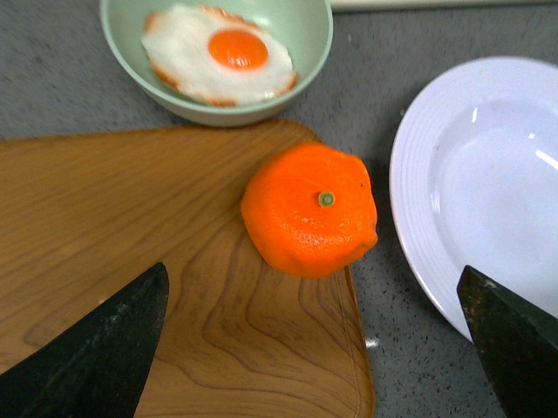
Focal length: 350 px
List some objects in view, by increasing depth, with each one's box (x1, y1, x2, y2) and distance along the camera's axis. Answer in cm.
1. orange tangerine: [241, 142, 378, 278]; 16.6 cm
2. wooden cutting board: [0, 120, 375, 418]; 20.1 cm
3. fried egg: [142, 4, 297, 106]; 22.6 cm
4. green bowl: [100, 0, 333, 127]; 23.2 cm
5. white plate: [390, 57, 558, 340]; 25.6 cm

